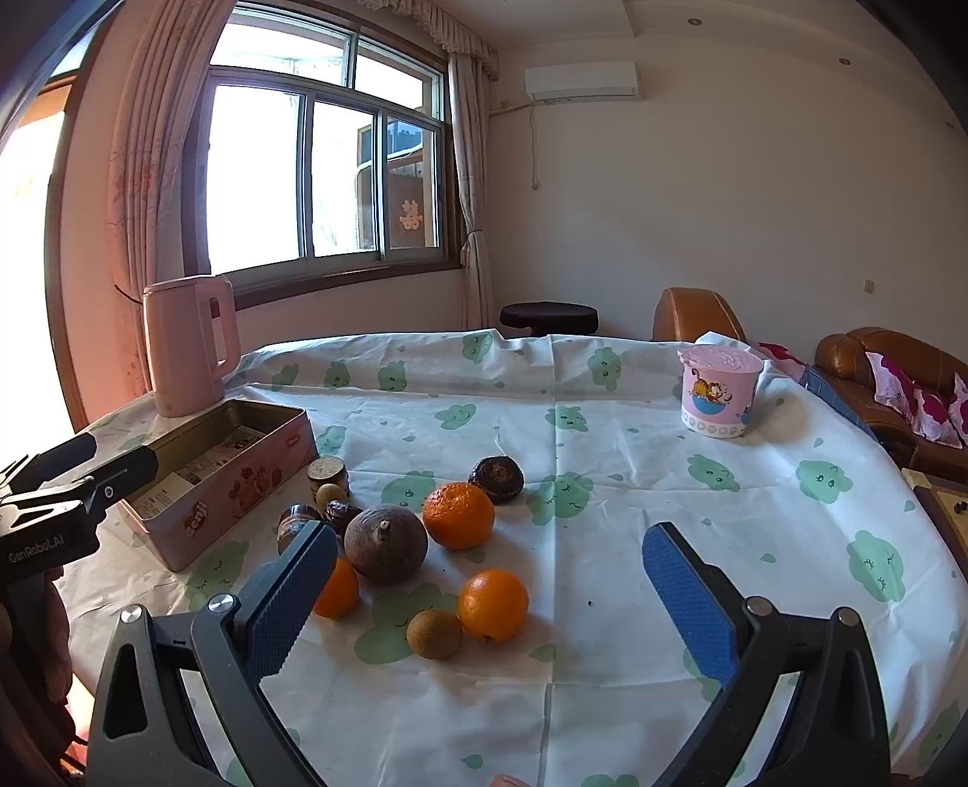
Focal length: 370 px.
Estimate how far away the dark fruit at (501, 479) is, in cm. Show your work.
True size ≈ 3.8 cm
Endpoints: (480, 461), (517, 493)
Size in the image = √((517 − 480)² + (493 − 461)²) = 49 px
Distance from the camera = focal length × true size / size in the image = 370 × 3.8 / 49 = 28.7 cm
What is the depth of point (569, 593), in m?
0.194
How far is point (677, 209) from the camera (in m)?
1.907
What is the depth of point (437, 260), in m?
2.245
